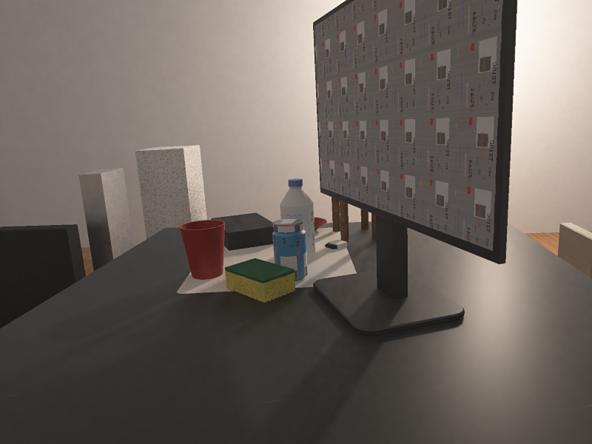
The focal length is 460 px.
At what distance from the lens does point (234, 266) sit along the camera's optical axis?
31.97 inches

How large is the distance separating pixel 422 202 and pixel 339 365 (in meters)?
0.223

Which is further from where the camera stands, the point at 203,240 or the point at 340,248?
the point at 340,248

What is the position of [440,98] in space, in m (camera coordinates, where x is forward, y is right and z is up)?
(0.513, 0.161, 0.137)

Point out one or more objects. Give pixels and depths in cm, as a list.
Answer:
- cup (204, 247): 85.4 cm
- box (246, 231): 106.9 cm
- jar (291, 246): 81.6 cm
- sponge (260, 280): 74.0 cm

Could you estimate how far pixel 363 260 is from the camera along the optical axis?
941 mm

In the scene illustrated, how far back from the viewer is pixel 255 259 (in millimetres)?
849

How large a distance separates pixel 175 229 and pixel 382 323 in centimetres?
83.4

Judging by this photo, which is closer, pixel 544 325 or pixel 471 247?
pixel 471 247

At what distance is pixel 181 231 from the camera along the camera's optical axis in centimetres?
86.2

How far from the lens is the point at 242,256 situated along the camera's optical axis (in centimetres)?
101.3

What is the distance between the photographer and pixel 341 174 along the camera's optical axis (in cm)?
82.4

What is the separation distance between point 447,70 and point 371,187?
247 millimetres

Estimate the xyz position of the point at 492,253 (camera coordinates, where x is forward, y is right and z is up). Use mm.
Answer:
(460, 195, -31)

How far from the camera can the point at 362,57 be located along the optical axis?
691 millimetres

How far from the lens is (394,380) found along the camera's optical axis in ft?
1.671

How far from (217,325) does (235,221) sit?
0.521 meters

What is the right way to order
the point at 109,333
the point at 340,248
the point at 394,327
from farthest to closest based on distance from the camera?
the point at 340,248 → the point at 109,333 → the point at 394,327
